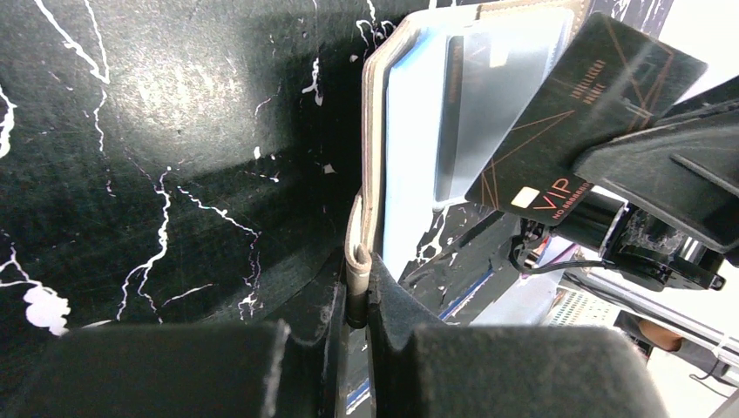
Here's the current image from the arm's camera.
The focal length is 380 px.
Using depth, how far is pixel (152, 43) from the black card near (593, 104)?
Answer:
about 153 mm
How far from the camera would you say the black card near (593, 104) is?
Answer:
about 147 mm
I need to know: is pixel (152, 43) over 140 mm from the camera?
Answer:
no
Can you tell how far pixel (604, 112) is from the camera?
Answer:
about 148 mm
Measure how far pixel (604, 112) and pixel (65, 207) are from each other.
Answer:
about 182 mm
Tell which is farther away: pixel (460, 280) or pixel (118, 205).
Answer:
pixel (460, 280)
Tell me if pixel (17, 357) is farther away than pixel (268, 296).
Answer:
no
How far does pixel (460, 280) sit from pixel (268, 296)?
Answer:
about 205 mm
